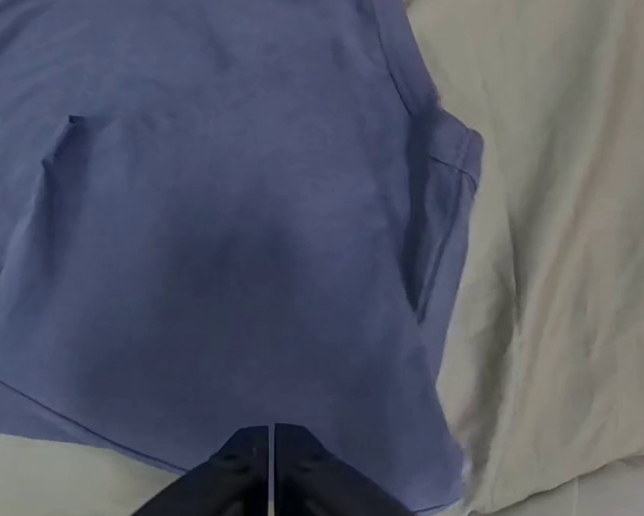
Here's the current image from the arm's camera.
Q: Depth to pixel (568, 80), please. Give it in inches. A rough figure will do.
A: Roughly 7 inches.
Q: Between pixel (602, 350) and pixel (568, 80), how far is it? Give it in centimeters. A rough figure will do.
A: Around 13 centimeters.
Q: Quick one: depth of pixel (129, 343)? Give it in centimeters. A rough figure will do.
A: 17 centimeters from the camera.
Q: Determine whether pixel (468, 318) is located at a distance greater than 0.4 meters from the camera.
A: No.
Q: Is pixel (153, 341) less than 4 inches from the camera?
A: No.
